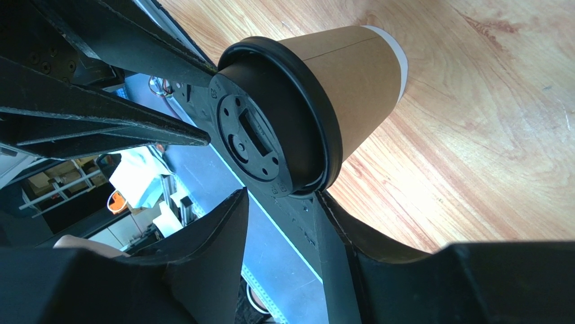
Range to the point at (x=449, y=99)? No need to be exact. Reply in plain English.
Relative to the camera, the point at (x=449, y=99) sits at a depth of 168 millimeters.
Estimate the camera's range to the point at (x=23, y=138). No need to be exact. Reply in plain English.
The z-distance from the camera to the point at (x=23, y=138) is 124 millimeters.
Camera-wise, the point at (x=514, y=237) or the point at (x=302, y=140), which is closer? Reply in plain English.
For the point at (x=514, y=237) versus the point at (x=302, y=140), closer to the camera is the point at (x=302, y=140).
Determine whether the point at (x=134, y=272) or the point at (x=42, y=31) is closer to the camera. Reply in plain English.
For the point at (x=134, y=272) versus the point at (x=42, y=31), closer to the camera is the point at (x=134, y=272).
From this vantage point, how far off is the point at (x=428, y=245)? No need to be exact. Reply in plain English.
In this image, the depth of the point at (x=428, y=245) is roughly 238 millimeters.
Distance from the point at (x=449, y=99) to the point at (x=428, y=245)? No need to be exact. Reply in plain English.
Taking depth into account, the point at (x=428, y=245) and the point at (x=449, y=99) are 128 millimeters apart.
